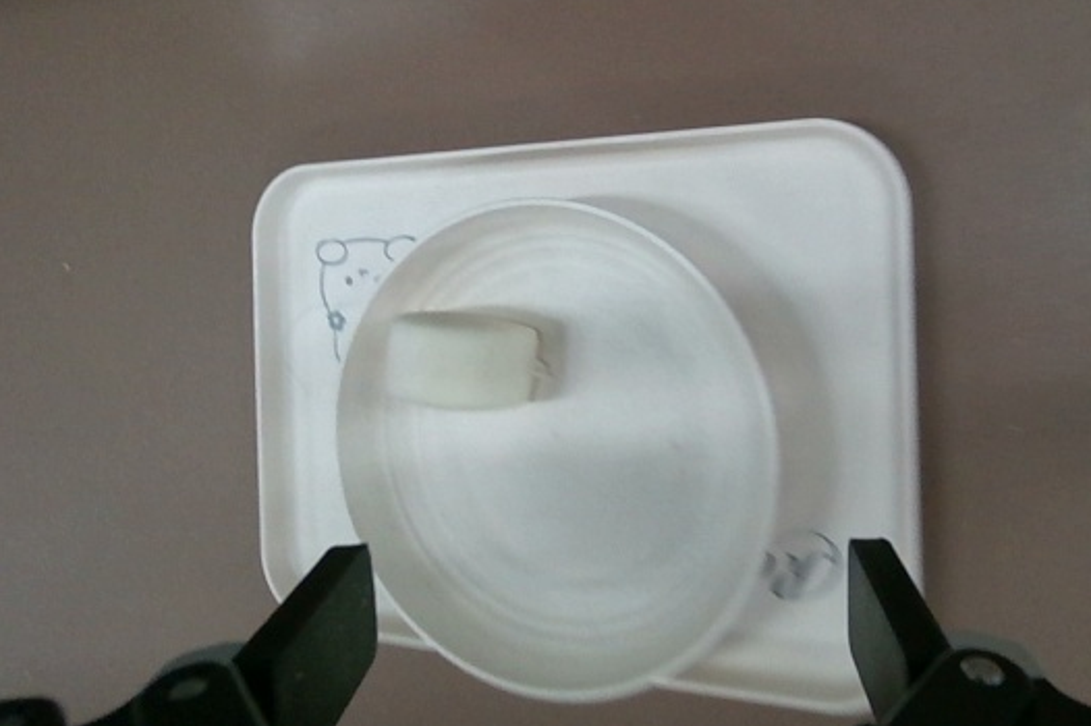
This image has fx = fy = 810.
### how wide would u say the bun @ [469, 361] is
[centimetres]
3.8 cm

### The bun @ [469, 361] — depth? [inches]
12.7 in

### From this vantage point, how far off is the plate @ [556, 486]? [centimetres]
34.2 cm

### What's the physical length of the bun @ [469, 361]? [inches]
2.5 in

